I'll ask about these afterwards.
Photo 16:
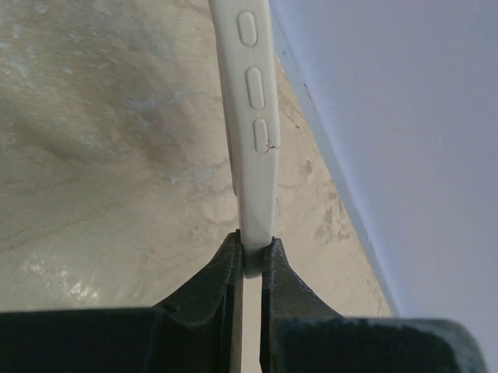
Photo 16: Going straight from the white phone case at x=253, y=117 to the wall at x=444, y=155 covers 258 mm.
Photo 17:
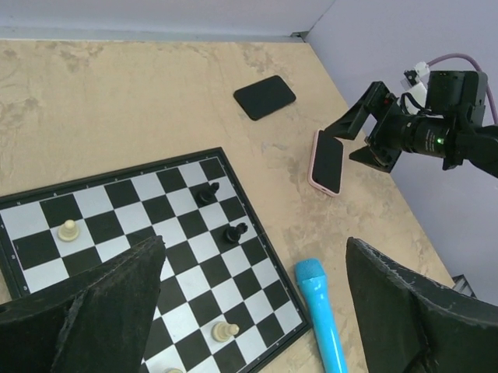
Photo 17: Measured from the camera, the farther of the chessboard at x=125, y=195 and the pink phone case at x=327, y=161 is the pink phone case.
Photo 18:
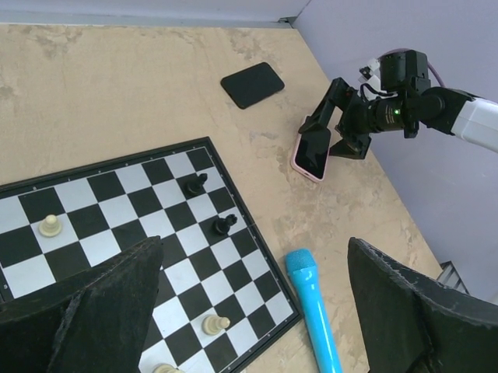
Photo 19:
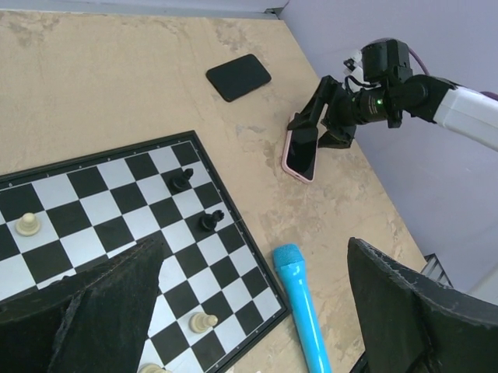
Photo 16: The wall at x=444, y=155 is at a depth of 283 mm.
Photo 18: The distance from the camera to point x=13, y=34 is 473 mm.
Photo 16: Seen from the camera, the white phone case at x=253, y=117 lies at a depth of 90 mm.
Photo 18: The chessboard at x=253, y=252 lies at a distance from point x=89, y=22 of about 443 mm.
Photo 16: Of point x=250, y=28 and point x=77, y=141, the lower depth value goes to point x=250, y=28.
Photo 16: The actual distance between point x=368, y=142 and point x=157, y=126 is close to 212 mm.
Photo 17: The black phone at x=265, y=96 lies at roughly 685 mm from the camera.
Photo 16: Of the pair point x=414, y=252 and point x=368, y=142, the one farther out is point x=414, y=252.
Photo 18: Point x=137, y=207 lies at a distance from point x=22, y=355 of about 382 mm.
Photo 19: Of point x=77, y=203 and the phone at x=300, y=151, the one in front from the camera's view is point x=77, y=203.
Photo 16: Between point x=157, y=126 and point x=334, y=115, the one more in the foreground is point x=157, y=126.
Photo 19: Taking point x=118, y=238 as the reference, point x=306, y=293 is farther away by 94 mm.
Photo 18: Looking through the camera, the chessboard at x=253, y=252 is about 495 mm away.
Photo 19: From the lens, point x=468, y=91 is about 426 mm away.
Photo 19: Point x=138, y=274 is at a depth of 122 mm.
